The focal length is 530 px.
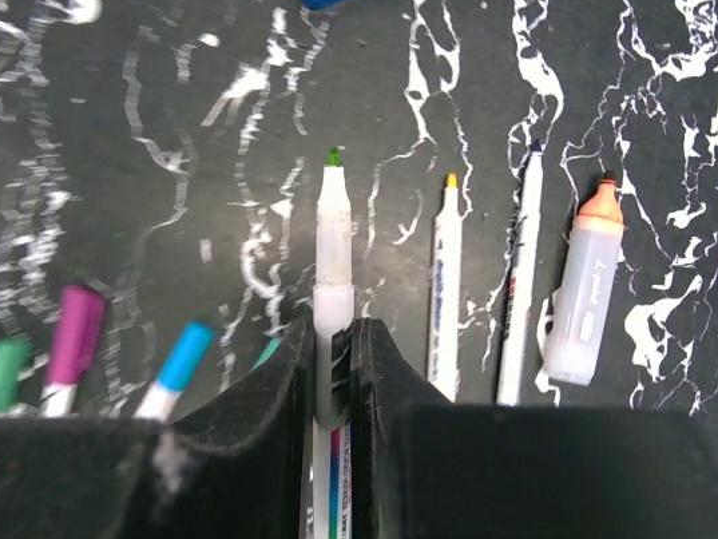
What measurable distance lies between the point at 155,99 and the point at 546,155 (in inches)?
7.27

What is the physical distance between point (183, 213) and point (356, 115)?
0.297 feet

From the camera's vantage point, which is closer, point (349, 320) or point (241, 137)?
point (349, 320)

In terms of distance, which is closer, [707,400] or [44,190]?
[44,190]

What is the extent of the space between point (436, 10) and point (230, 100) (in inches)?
4.22

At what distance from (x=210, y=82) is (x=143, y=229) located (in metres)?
0.073

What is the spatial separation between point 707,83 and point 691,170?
0.046 metres

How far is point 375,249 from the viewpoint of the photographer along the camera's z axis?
24.6 centimetres

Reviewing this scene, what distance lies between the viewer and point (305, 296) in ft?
0.794

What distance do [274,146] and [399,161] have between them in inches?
2.28

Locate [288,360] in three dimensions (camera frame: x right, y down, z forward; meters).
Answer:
(-0.014, 0.018, 0.106)

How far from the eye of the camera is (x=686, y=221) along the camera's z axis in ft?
0.868

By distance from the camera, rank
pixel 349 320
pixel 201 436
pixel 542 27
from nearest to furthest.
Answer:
pixel 201 436
pixel 349 320
pixel 542 27

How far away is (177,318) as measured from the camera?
0.235 meters

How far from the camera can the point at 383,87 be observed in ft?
0.809

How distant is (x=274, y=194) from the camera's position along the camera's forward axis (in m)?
0.241

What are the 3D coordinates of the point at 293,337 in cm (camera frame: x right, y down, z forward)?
(-1.5, 1.6, 12.4)

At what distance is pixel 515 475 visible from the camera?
32 mm

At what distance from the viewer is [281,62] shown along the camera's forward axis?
24.1 cm

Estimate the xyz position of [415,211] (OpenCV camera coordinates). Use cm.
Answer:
(2.6, -2.7, 24.8)

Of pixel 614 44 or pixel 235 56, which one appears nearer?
pixel 235 56

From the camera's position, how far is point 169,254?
0.235m

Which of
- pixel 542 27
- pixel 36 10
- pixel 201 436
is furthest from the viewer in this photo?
pixel 542 27
